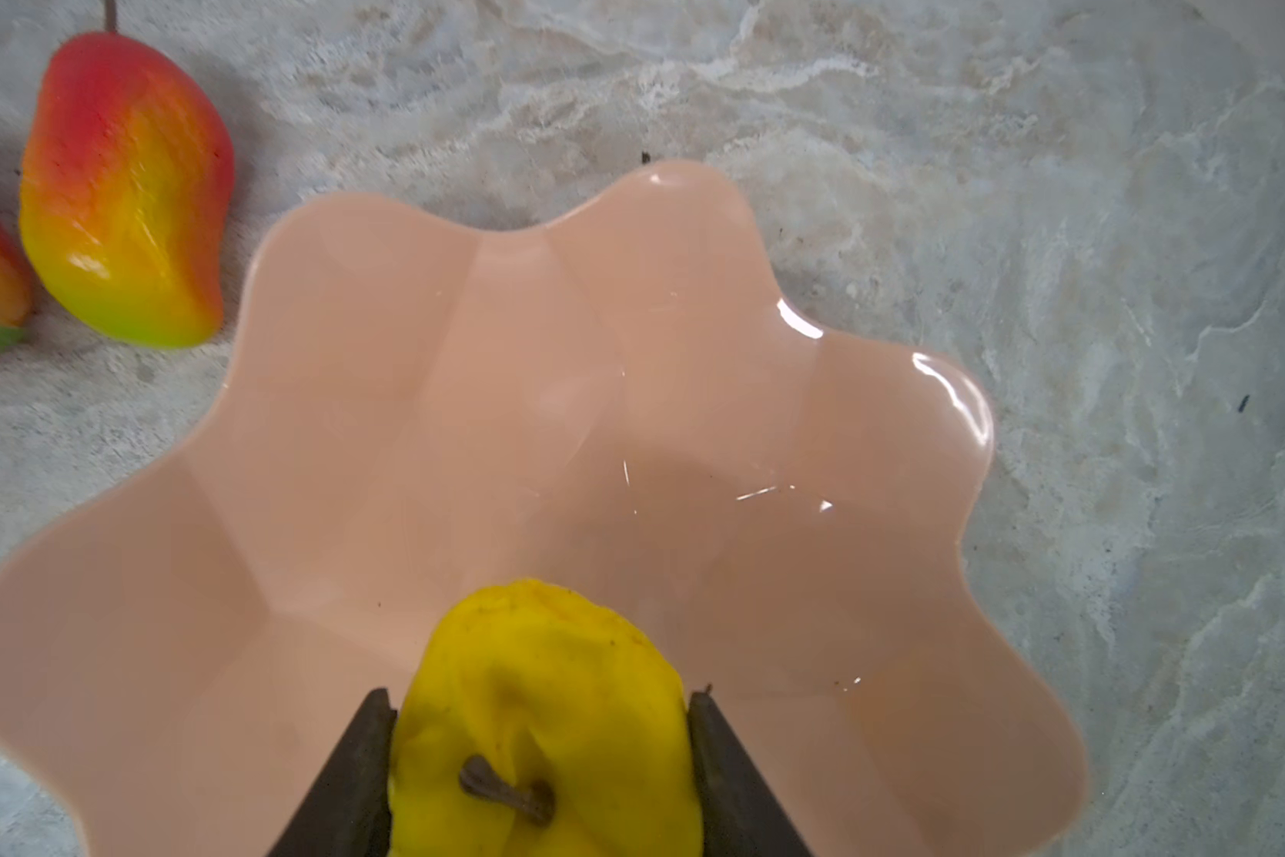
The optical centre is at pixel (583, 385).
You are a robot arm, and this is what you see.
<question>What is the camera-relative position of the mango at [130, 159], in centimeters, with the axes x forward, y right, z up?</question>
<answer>(14.5, -12.3, 6.6)</answer>
